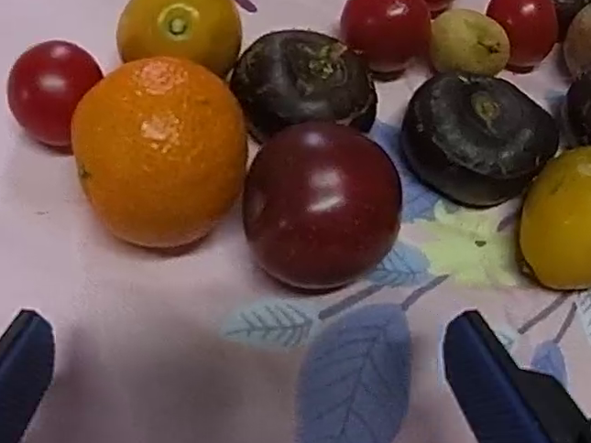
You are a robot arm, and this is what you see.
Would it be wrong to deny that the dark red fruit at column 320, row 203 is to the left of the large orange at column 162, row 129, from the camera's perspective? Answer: no
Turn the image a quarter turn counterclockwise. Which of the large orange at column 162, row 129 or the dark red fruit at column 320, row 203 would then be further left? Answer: the large orange
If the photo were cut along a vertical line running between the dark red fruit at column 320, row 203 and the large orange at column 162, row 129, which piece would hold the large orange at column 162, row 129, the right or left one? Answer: left
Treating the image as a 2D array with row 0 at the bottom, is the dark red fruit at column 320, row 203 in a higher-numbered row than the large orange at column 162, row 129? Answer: no
